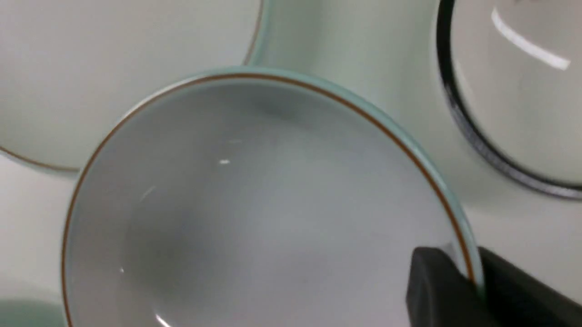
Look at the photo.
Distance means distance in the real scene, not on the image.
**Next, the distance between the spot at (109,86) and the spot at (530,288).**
About 0.200 m.

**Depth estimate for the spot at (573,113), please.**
About 0.195 m.

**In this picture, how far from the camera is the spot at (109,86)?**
About 0.211 m.

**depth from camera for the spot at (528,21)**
About 0.196 m.

